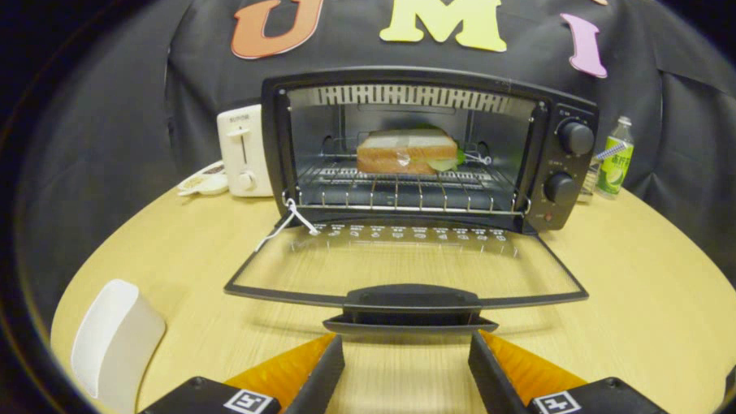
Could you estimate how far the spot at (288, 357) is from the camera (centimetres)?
It's roughly 10.9 cm from the lens.
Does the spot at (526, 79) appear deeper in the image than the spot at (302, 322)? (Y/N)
Y
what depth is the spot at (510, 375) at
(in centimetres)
7.8 cm from the camera.
